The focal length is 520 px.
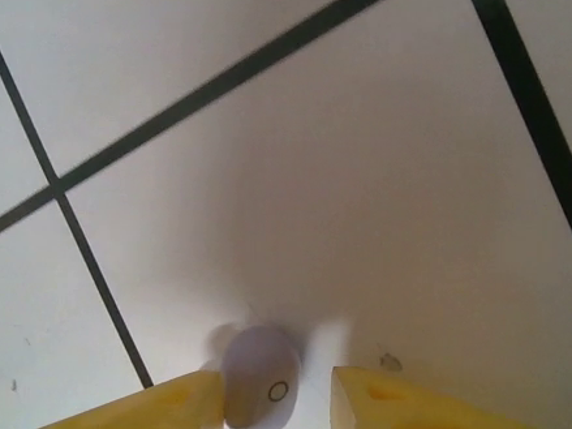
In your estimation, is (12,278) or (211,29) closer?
(211,29)

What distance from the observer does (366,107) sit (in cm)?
8.4

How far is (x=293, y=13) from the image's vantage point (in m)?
0.09

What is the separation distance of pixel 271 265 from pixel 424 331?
3.0 centimetres

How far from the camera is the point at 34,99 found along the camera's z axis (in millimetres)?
118

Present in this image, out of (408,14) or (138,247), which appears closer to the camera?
(408,14)

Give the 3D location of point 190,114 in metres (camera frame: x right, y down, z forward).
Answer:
(-0.019, -0.020, 0.099)

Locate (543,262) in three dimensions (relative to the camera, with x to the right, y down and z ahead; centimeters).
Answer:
(3.8, 0.7, 7.8)

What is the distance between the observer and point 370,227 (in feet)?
0.29

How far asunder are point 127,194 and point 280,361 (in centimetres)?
4.9

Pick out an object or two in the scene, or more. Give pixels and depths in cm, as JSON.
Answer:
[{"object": "lavender earbud", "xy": [261, 395], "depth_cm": 9.7}]

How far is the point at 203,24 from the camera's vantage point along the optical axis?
93 mm

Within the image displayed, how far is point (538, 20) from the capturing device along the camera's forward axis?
0.07 m

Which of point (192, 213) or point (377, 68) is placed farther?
point (192, 213)

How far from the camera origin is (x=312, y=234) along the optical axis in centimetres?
9.4

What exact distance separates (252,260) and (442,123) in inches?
1.74

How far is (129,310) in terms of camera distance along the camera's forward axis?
12.1 centimetres
